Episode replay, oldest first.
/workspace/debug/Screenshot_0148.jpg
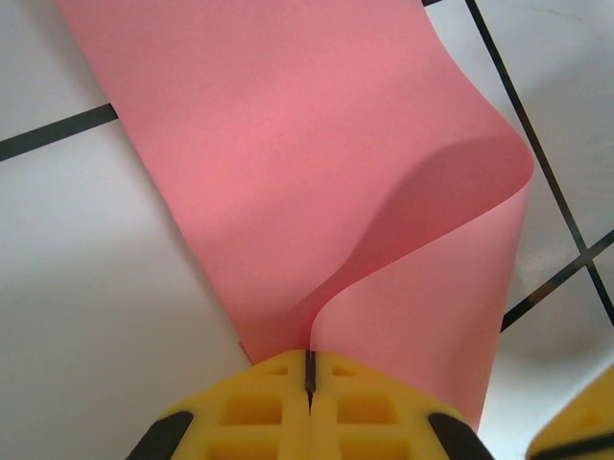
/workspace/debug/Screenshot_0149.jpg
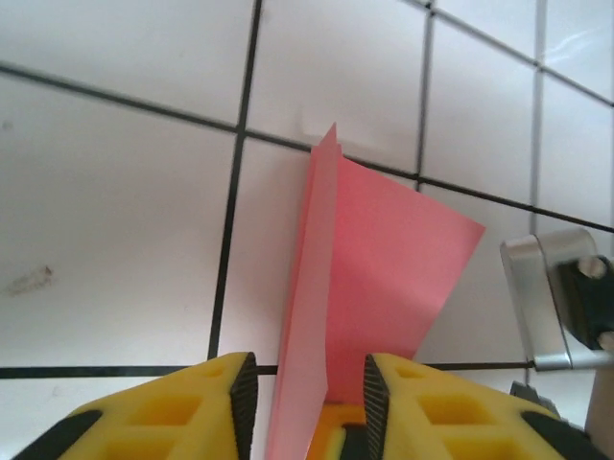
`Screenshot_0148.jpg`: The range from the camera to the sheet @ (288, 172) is 9.6 cm.
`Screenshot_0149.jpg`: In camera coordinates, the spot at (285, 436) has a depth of 15.2 cm.
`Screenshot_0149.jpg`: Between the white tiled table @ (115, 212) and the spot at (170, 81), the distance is 5.6 cm.
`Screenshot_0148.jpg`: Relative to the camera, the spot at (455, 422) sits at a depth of 6.1 cm.
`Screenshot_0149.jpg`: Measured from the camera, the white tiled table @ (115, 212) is 14.0 cm away.
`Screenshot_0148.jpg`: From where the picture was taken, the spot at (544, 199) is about 12.6 cm away.
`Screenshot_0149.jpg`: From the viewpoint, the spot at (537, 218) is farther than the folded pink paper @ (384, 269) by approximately 5.9 cm.
